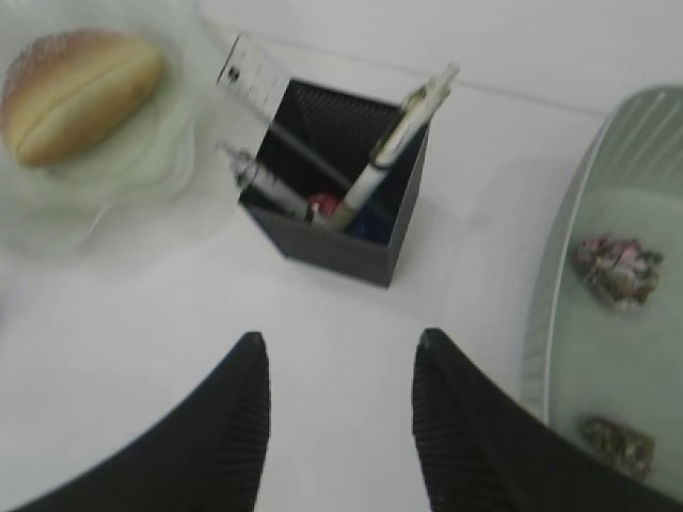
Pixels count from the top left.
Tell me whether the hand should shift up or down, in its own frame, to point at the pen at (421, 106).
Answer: up
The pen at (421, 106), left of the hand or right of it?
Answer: right
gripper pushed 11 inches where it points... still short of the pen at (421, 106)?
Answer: no
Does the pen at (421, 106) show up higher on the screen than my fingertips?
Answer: yes
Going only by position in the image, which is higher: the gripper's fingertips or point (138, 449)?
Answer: the gripper's fingertips
